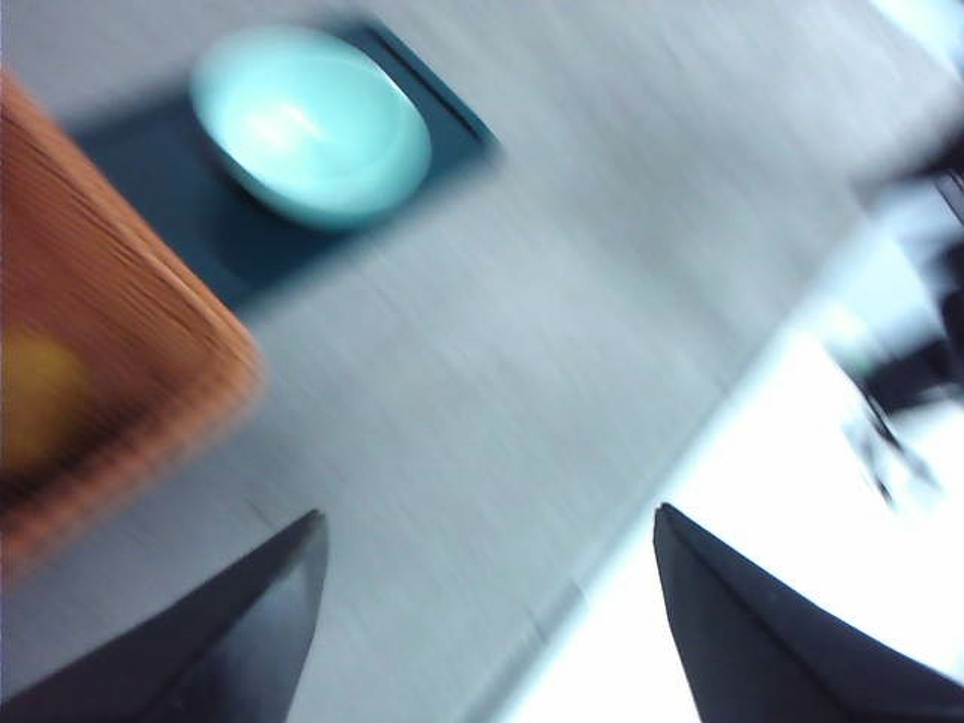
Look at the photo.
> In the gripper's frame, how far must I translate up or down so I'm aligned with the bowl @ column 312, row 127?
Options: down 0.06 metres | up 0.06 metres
up 0.06 metres
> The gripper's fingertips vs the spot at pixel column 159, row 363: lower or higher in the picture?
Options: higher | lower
lower
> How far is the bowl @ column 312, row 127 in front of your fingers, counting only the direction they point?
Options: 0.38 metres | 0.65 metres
0.38 metres
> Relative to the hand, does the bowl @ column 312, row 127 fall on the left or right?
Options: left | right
left
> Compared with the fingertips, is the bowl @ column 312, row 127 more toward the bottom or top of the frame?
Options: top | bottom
top
